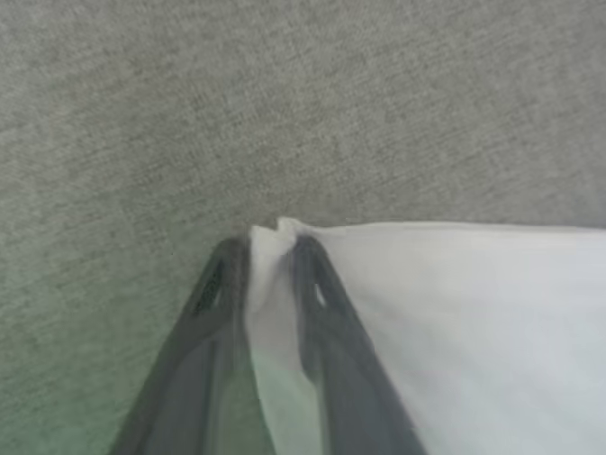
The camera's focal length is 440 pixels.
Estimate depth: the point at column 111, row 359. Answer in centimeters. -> ~8.7 cm.
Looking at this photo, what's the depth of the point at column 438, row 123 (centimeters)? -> ~9.5 cm.
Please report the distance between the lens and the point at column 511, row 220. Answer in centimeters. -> ~9.8 cm.
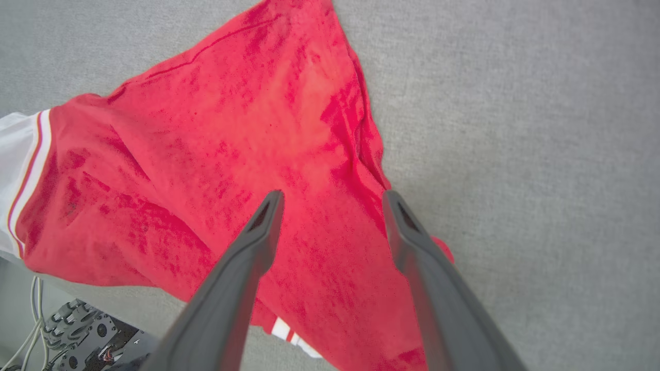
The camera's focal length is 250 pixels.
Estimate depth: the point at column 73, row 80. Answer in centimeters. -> ~25.1 cm.
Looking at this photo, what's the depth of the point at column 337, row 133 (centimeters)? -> ~18.5 cm.
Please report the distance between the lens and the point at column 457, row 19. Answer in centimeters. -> ~19.1 cm.
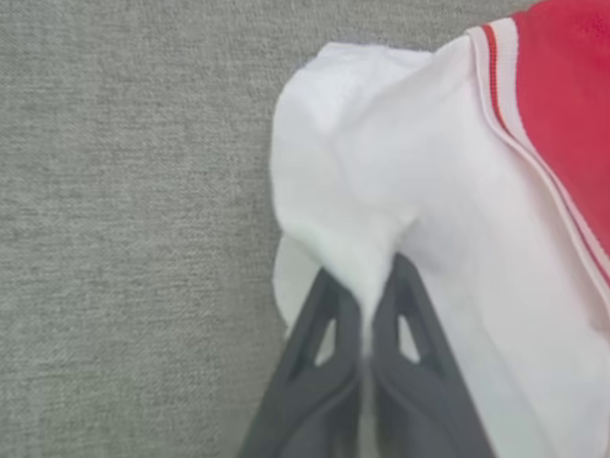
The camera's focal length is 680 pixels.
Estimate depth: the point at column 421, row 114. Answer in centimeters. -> ~18.0 cm.
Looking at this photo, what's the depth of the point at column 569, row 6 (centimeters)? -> ~21.1 cm.
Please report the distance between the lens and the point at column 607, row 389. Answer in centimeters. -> ~15.9 cm.
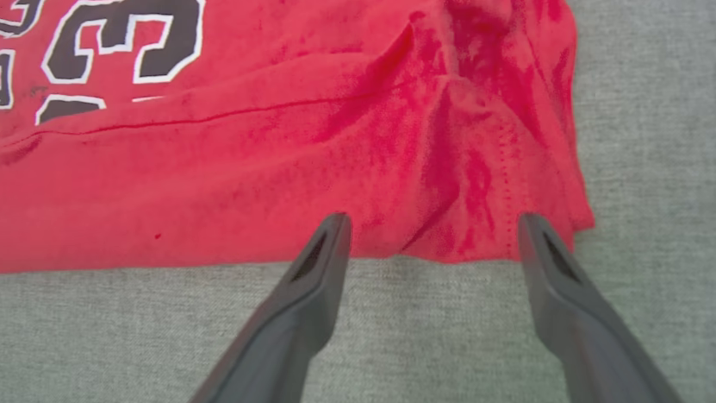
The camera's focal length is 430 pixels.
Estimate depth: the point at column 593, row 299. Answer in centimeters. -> ~7.4 cm.
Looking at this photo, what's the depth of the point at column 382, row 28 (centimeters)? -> ~14.9 cm.
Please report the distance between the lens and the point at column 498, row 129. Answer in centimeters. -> ~12.3 cm.
